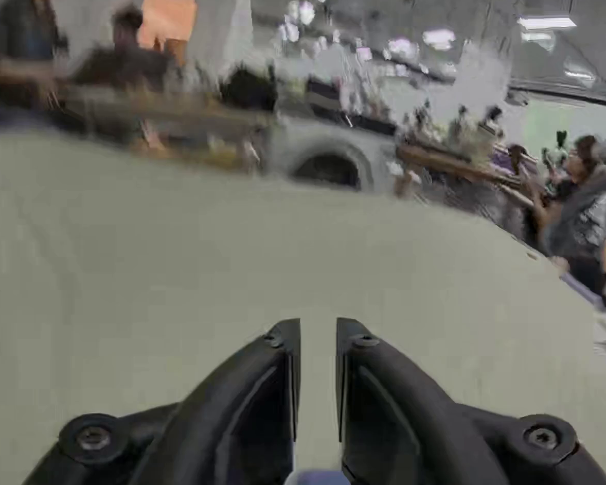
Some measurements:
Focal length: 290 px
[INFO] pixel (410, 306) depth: 18.1 in
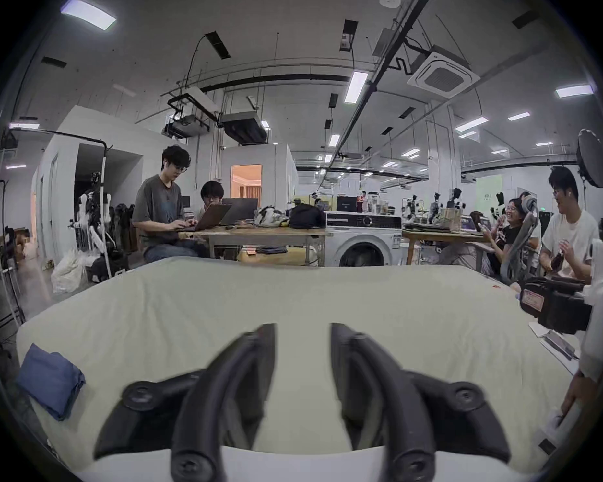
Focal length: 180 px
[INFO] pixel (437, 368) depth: 9.8 in
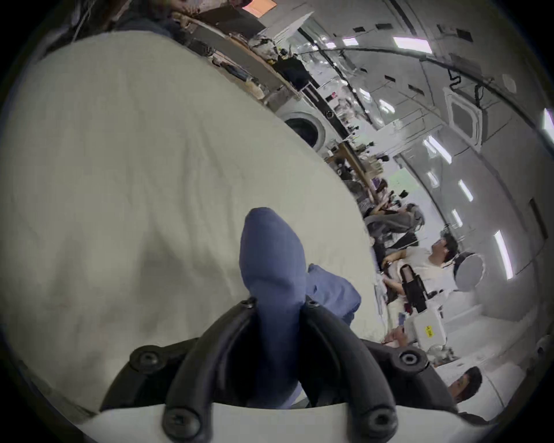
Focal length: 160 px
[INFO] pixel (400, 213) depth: 54.3 in
